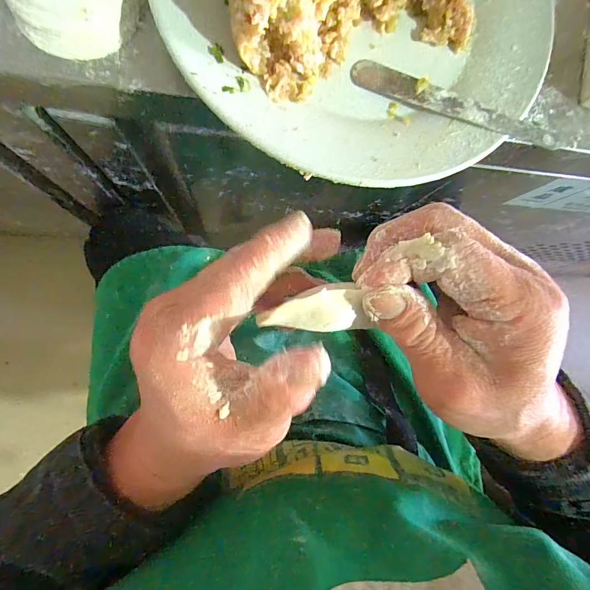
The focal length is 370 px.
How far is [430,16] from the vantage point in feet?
0.895

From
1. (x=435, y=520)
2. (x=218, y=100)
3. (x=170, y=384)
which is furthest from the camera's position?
(x=218, y=100)

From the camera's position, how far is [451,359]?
0.160 meters

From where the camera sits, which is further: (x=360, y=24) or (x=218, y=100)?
(x=360, y=24)

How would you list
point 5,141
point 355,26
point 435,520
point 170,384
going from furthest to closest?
point 5,141 → point 355,26 → point 435,520 → point 170,384

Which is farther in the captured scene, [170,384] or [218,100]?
[218,100]

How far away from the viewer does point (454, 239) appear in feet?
0.496

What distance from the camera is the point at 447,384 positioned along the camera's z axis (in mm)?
159

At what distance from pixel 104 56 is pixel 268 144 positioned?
0.133 m

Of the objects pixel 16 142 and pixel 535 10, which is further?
pixel 16 142

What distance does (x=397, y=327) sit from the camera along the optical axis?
0.539 feet

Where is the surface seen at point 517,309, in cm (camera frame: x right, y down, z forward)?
(8.8, 0.6, 14.4)

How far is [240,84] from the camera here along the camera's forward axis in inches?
9.51

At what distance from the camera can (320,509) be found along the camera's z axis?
0.191 metres

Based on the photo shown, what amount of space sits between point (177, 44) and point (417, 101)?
0.166 metres

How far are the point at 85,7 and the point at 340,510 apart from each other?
1.119 feet

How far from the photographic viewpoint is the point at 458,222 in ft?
0.547

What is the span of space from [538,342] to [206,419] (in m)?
0.142

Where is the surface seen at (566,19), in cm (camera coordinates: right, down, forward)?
(24.6, -24.9, 33.0)

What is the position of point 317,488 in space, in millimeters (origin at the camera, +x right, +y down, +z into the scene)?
(12, 107, 201)

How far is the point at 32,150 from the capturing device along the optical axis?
383 millimetres

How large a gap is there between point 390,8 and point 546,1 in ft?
0.414

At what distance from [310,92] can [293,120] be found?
0.028 m
